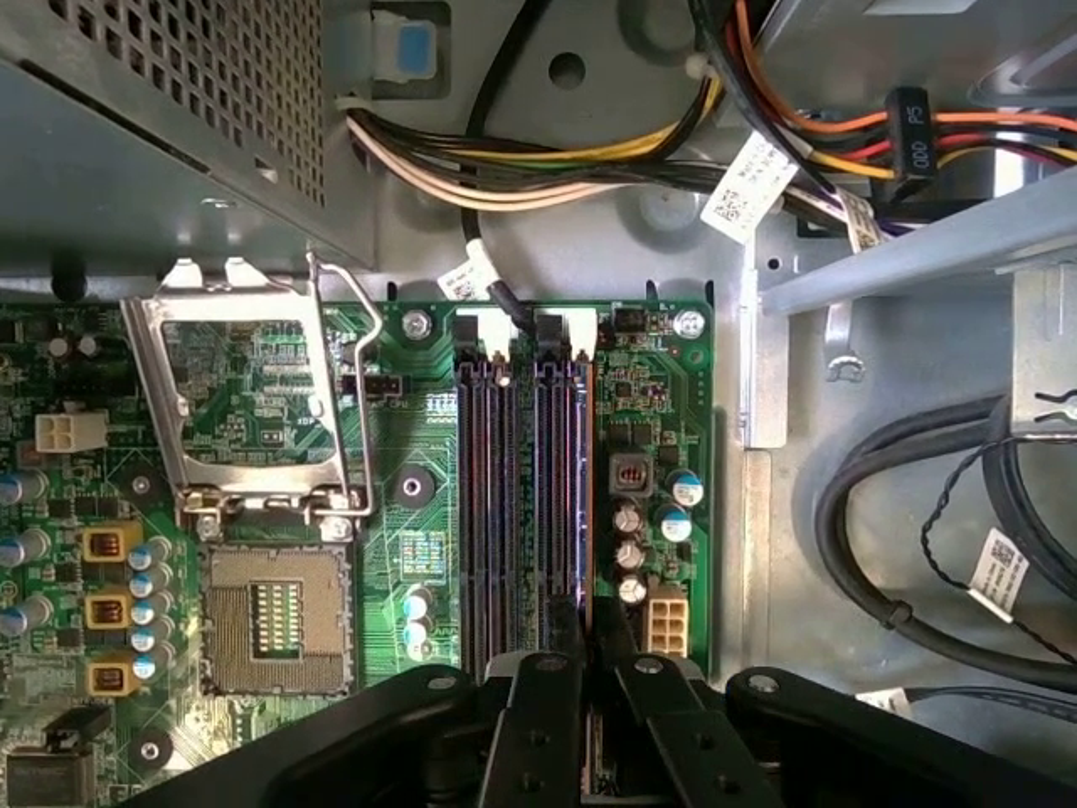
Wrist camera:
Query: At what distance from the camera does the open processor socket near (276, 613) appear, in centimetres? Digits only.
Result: 18.1
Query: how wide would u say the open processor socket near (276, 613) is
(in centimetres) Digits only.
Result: 4.1
